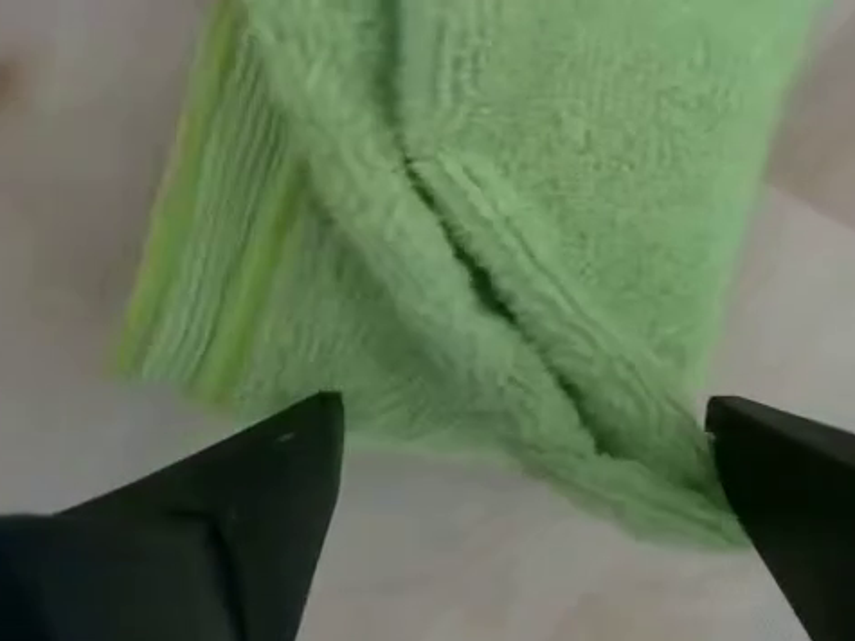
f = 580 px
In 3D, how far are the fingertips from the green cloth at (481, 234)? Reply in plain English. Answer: The green cloth at (481, 234) sits 1.4 inches from the gripper's fingertips.
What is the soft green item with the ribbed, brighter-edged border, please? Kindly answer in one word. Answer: Towel
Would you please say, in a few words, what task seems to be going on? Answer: Folding or handling a cloth
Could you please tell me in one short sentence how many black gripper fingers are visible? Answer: There are two black gripper fingers visible.
